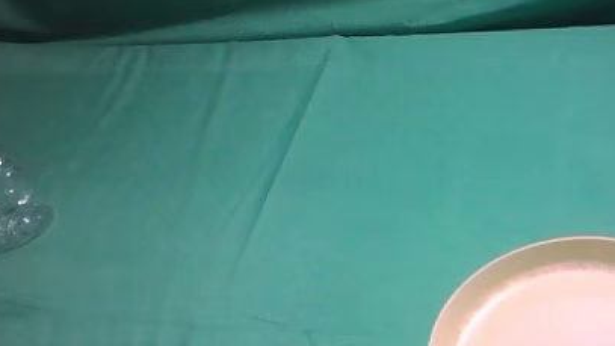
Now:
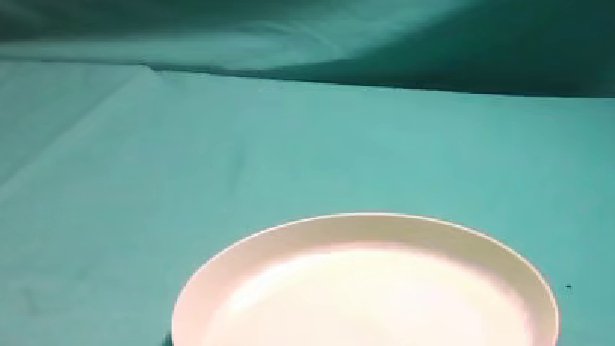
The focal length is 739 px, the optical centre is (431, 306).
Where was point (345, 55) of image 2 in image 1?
out of view
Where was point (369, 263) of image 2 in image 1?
[571, 285]
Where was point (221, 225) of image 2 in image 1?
[440, 245]
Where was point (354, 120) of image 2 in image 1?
[538, 89]
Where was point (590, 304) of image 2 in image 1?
out of view
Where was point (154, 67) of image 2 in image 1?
[345, 34]
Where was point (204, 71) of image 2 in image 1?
[389, 31]
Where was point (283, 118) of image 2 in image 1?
[472, 96]
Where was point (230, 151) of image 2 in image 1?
[432, 148]
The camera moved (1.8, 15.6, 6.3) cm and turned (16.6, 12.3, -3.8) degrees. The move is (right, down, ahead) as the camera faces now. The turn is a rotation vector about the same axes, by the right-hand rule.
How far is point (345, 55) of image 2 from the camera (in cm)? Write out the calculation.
Match in image 1: out of view, so can't triangulate
Depth ≈ 68.1 cm
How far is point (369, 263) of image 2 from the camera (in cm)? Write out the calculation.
Match in image 1: (571, 285)
Lens distortion: small
Without the rotation = (571, 285) rotated by (-16.6, -12.3, 3.8) degrees = (406, 507)
Shift in y = 507 - 263 = 244 px
Pixels from centre = 507 - 306 = 201 px
Depth = (focal length × move down - pixels from centre × move ahead) / shift = (739 × 15.6 - 201 × 6.3) / 244 = (11528.4 - 1266.3) / 244 = 10262.1 / 244 = 42.1 cm
